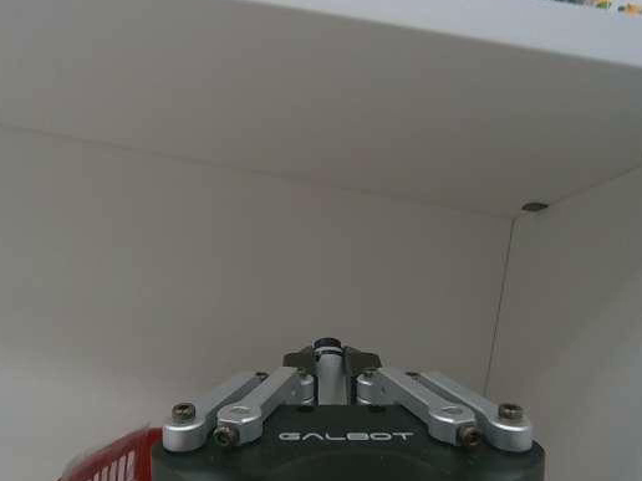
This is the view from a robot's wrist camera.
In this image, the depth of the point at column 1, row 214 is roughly 38.0 centimetres.
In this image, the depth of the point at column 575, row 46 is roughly 15.2 centimetres.
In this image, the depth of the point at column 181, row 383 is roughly 36.7 centimetres.
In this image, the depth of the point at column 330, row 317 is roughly 37.0 centimetres.
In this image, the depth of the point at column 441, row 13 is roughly 15.4 centimetres.
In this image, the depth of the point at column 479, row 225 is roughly 37.4 centimetres.
